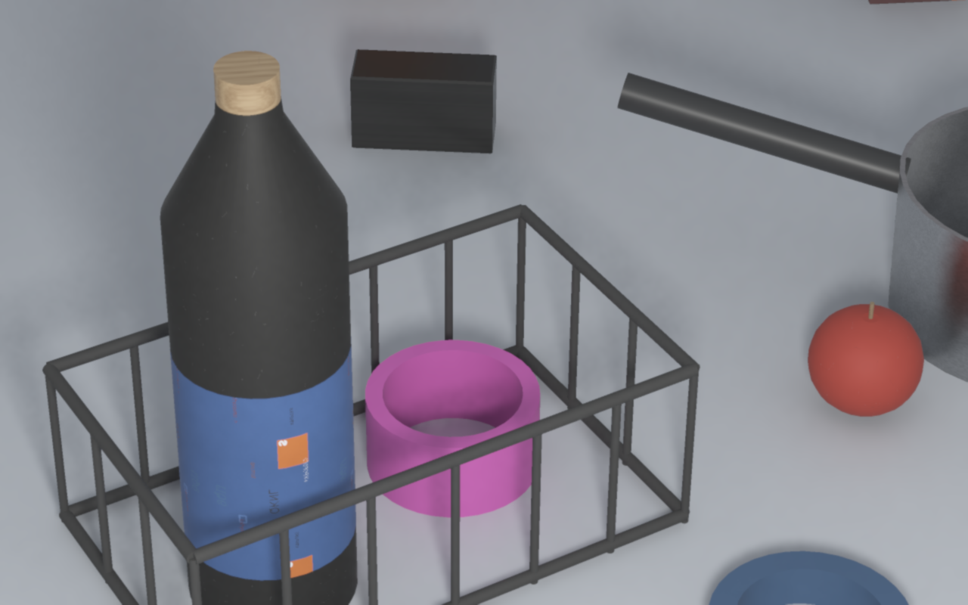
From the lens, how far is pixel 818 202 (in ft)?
5.509

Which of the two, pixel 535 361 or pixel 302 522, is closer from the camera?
pixel 302 522

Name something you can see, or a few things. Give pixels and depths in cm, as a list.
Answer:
- bottle (261, 345): 124.6 cm

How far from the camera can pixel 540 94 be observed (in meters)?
1.780

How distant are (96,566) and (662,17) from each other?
0.667 m

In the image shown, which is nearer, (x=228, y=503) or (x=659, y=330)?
(x=228, y=503)

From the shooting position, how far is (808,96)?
5.844 feet

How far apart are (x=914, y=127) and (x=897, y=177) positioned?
0.217 metres

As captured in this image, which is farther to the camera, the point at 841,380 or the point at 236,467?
the point at 841,380

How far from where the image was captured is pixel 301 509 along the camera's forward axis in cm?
127.6

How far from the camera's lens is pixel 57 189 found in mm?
1684

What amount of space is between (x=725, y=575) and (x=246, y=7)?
2.155ft

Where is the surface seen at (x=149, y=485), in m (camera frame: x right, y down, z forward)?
(-0.181, 0.099, 1.442)

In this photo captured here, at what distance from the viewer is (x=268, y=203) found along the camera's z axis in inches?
47.85

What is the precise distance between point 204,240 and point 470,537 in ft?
0.913

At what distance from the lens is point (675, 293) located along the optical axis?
1600 mm

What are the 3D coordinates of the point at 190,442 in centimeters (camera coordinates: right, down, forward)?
(-14.3, 6.8, 130.0)

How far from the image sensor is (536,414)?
4.703 ft
